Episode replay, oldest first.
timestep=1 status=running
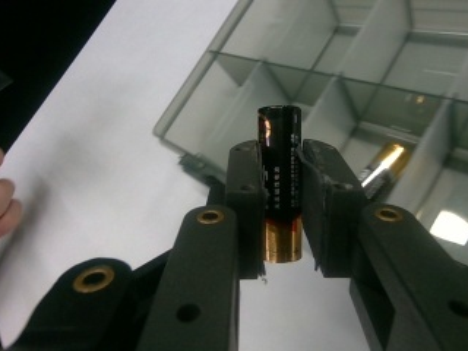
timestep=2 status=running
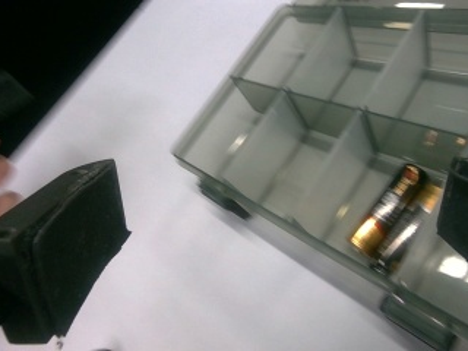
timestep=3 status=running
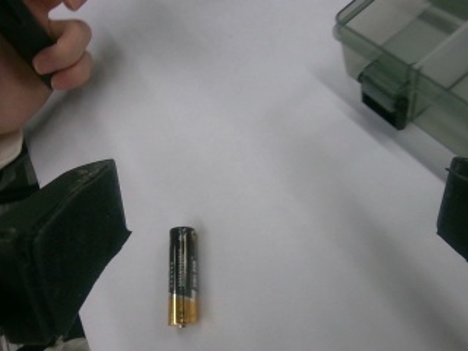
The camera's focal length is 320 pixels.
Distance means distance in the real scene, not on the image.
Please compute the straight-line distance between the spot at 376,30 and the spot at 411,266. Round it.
Approximately 12 cm.
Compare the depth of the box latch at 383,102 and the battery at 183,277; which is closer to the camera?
The box latch is the nearer one.
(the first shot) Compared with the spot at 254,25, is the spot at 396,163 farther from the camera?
no
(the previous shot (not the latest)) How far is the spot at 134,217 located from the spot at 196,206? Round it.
Around 6 cm.
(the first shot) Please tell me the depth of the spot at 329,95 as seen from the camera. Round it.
It's 14 cm away.
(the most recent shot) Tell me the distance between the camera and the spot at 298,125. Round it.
18 cm.
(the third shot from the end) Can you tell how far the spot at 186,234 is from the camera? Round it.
7 cm.
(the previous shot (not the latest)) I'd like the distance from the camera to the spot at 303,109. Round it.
Its depth is about 18 cm.
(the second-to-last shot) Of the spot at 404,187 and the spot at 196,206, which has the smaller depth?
The spot at 404,187 is nearer the lens.
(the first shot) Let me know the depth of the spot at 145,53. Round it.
The camera is 34 cm from the spot at 145,53.
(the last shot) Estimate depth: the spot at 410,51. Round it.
I'd say 17 cm.
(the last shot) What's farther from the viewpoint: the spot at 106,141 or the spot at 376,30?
The spot at 106,141.
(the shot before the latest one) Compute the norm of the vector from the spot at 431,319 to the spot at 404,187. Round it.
That's roughly 7 cm.
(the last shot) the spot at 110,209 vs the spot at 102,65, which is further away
That would be the spot at 102,65.
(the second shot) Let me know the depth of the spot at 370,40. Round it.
The depth is 19 cm.
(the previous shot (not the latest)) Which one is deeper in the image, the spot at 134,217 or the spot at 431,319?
Farther: the spot at 134,217
